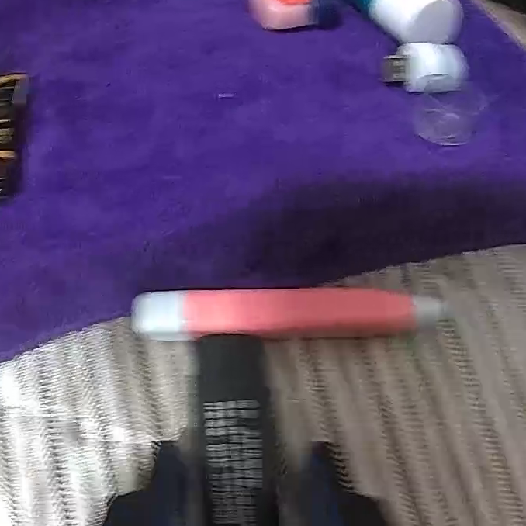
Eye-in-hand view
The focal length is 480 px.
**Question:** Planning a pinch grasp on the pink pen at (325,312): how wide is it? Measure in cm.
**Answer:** 1.3

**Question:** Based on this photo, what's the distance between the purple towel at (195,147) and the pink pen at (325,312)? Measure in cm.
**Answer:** 8.4

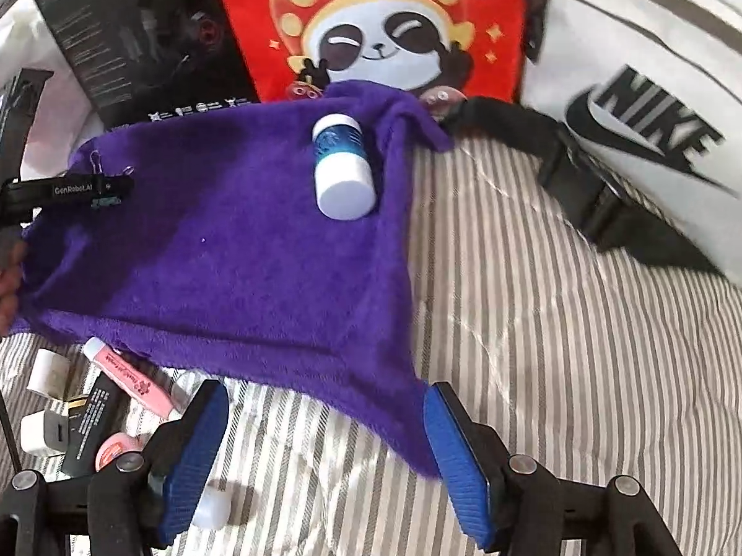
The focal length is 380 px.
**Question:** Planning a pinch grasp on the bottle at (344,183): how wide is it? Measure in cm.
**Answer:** 3.4

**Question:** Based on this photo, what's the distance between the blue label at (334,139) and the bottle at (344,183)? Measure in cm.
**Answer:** 4.3

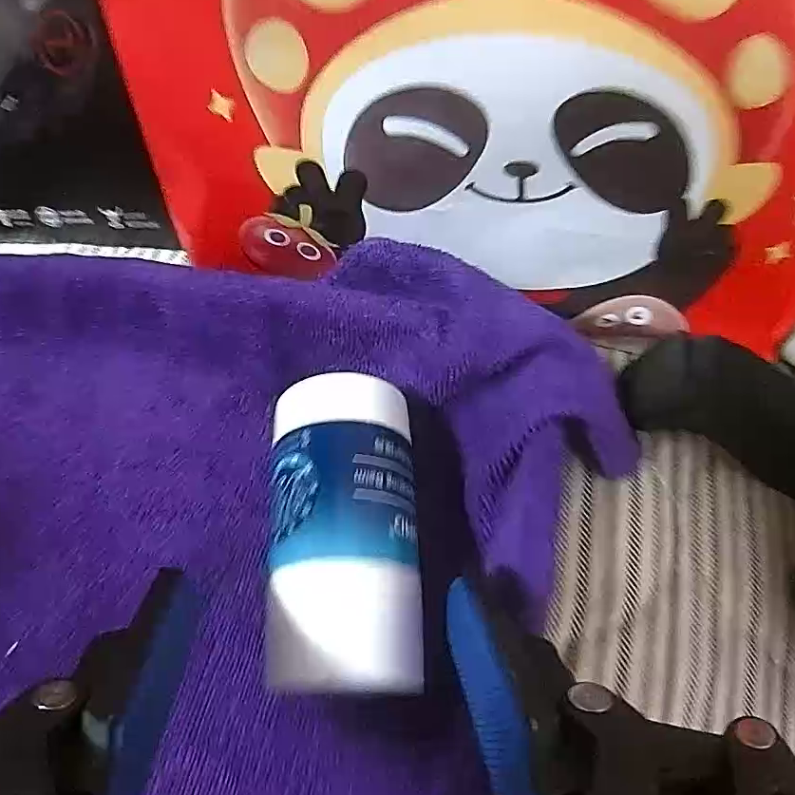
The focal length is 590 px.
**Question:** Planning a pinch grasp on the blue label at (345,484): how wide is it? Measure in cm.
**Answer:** 3.3

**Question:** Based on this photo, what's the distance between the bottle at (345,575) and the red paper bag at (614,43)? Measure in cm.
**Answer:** 13.5

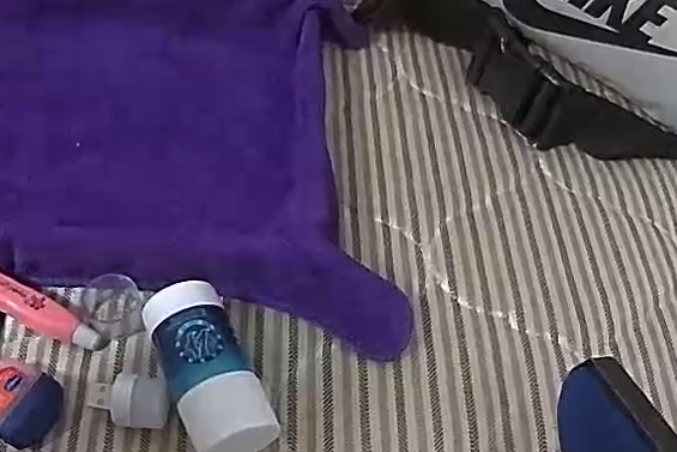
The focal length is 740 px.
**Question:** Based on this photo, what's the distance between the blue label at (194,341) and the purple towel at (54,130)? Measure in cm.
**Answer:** 18.3

